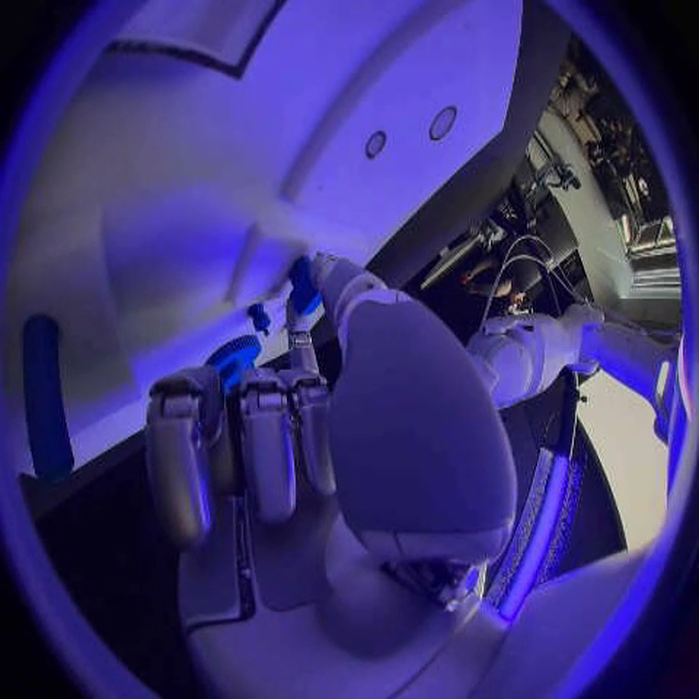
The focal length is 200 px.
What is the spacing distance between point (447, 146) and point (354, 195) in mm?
85

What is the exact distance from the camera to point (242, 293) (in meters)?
0.11

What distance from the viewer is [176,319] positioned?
0.09 m

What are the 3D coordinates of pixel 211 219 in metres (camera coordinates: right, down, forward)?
(-0.055, -0.043, 0.064)

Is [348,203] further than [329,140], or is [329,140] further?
[348,203]

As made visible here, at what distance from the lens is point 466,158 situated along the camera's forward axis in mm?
133

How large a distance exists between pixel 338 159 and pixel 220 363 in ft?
0.52

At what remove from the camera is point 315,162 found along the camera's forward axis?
0.07 meters

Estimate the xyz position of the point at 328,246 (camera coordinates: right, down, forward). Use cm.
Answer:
(-1.2, -6.0, 13.6)

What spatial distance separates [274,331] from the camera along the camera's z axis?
0.710 ft

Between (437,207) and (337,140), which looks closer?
(337,140)

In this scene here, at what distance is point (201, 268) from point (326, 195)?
0.07m

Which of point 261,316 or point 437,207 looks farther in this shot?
point 437,207

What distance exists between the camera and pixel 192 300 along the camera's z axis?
0.09m

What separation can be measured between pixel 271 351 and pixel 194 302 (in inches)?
7.35

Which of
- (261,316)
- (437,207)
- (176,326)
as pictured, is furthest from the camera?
(437,207)

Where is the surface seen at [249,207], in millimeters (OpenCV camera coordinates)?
(-42, -51, 73)

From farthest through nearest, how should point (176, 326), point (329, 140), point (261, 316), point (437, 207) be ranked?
point (437, 207) > point (261, 316) > point (176, 326) > point (329, 140)

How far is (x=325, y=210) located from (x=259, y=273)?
49 mm

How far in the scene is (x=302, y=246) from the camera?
4.64 inches

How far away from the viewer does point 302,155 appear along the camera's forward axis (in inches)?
2.64

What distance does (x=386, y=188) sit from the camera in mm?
116

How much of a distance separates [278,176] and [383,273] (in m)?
0.27
